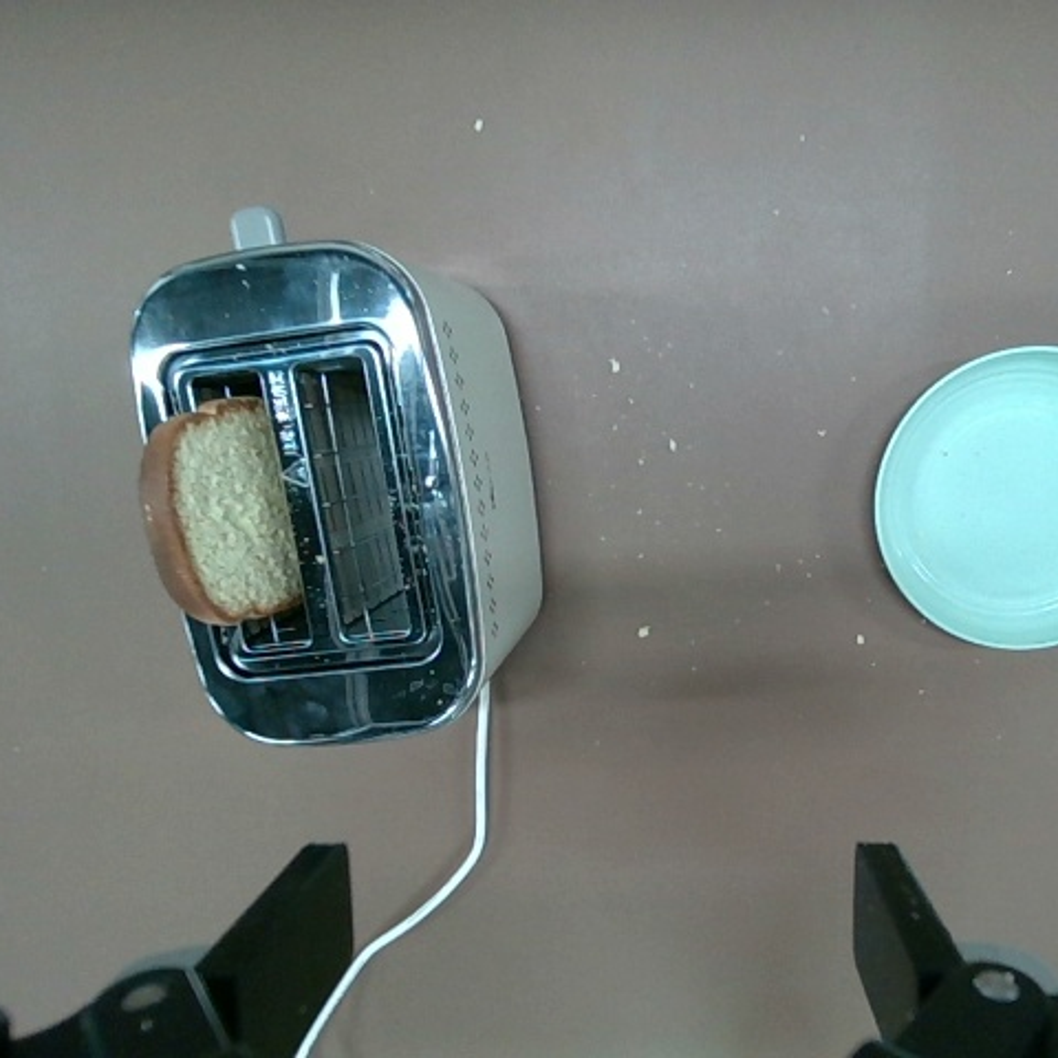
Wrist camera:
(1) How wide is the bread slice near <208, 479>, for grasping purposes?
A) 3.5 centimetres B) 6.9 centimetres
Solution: B
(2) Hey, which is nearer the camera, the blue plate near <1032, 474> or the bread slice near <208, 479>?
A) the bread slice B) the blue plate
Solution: A
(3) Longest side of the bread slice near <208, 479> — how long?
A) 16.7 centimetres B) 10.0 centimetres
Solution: B
